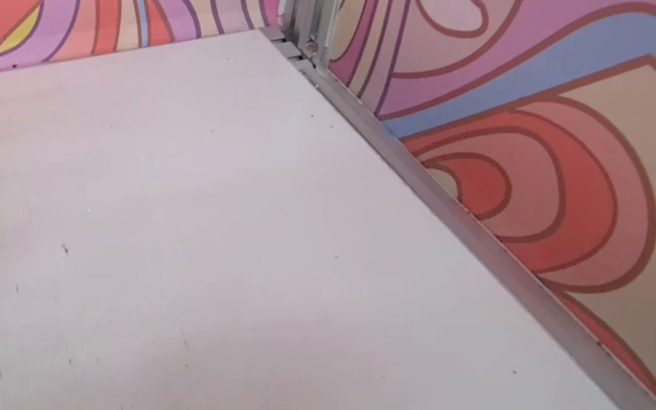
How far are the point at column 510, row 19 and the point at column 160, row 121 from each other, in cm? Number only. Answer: 21.3
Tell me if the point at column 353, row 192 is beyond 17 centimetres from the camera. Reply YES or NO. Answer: YES.
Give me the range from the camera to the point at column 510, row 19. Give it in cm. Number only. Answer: 36.4
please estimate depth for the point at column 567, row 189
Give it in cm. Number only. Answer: 36.4
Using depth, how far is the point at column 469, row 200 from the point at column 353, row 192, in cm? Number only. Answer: 11.2
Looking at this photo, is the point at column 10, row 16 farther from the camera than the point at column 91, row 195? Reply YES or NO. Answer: YES.
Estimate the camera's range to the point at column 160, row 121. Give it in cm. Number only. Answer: 35.5
